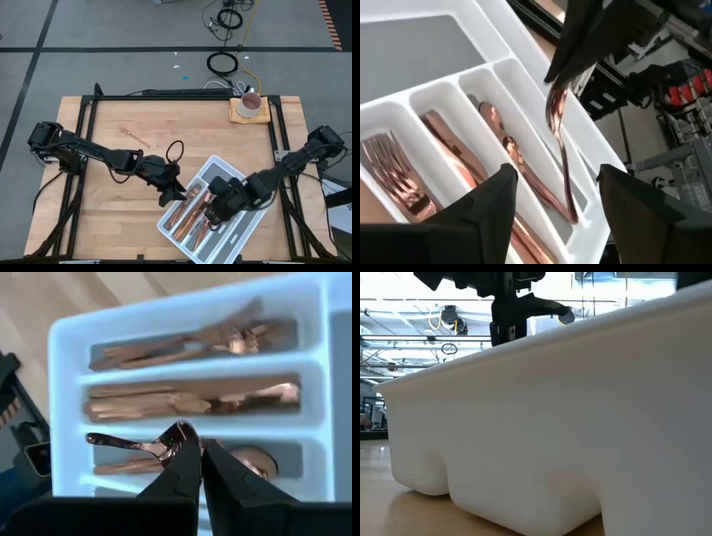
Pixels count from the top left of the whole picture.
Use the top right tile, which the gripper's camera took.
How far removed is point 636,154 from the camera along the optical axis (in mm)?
2358

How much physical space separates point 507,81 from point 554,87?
0.183 metres

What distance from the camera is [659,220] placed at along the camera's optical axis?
0.061 m

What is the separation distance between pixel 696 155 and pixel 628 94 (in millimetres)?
1261

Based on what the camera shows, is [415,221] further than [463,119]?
No

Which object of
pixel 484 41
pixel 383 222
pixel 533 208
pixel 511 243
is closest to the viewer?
pixel 383 222

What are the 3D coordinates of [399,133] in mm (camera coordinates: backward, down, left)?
(-211, 1, 122)

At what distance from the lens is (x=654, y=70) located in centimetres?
60.6

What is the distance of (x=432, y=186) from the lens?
22.3 centimetres

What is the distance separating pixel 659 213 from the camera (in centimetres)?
6.2

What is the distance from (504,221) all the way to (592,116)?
64.1 cm

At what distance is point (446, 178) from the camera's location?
0.215m

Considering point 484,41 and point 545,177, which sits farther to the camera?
point 484,41

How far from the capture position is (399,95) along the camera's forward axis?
0.669 ft

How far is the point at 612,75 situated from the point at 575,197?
0.389 meters

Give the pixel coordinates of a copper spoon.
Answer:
(561, 147)

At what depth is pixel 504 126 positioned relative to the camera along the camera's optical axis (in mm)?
313

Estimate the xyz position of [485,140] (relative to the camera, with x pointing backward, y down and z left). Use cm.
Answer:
(-25.8, 0.9, 5.4)
